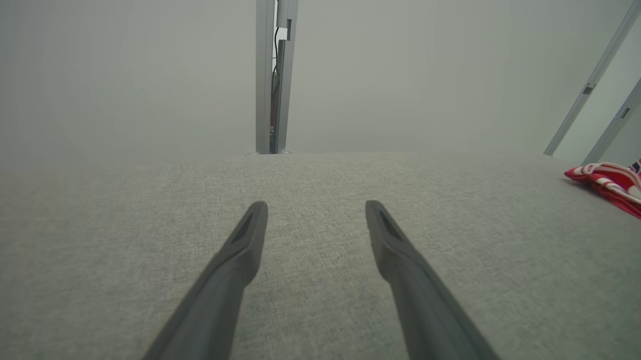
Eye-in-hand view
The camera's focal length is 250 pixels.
> What distance separates the spot at column 488, row 155 from the grey post @ column 264, row 80?
42.1 cm
> How much is the distance from the spot at column 497, row 64 to the spot at column 100, row 39?
85.7 cm
> What depth would a depth sensor at the camera report for the grey post @ column 264, row 80?
48.2 cm
> What distance separates the spot at column 360, row 29 from the camera?
49.0 cm
> Give me the depth of the spot at column 100, row 39.
36.3 cm
> Let me know the depth of the spot at column 403, row 206.
19.8 cm
> Depth reading at the spot at column 497, row 64?
63.7 cm
> Need depth of the spot at column 90, row 107 from the camera.
40.4 cm
